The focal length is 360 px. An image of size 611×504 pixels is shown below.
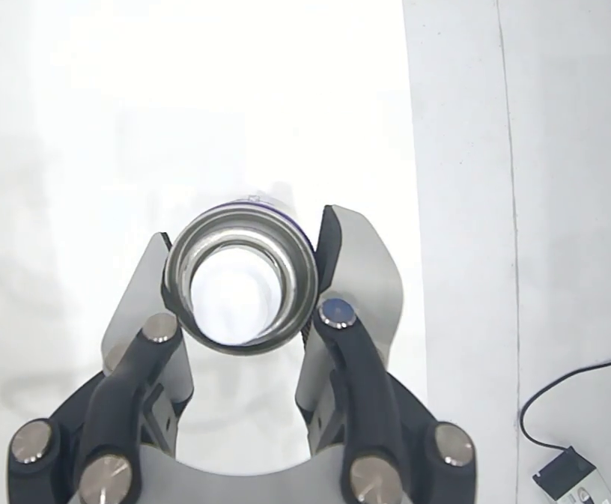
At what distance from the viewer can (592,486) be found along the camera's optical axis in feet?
3.057

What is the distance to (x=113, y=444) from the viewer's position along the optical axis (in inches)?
2.41

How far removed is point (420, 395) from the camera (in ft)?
0.720

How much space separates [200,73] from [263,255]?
126 mm

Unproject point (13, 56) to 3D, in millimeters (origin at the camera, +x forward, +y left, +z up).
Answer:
(156, 151, 99)

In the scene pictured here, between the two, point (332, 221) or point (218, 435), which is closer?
point (332, 221)

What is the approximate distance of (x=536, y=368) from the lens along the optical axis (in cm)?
90.5

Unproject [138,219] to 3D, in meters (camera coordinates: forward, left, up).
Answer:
(0.181, 0.088, 0.016)

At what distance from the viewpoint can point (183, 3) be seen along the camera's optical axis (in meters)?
0.164

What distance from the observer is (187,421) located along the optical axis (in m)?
0.202

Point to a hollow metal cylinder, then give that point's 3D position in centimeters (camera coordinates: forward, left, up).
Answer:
[221,232], at (9.8, 2.3, 0.5)

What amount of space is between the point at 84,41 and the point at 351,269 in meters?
0.177

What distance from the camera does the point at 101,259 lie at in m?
0.182

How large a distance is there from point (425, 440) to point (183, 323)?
0.201 ft

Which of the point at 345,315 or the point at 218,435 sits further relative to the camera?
the point at 218,435

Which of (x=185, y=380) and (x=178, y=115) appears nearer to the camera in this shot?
(x=185, y=380)

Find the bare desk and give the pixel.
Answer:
(89, 11)

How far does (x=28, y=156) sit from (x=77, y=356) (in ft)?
0.363

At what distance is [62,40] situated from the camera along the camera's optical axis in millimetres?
158
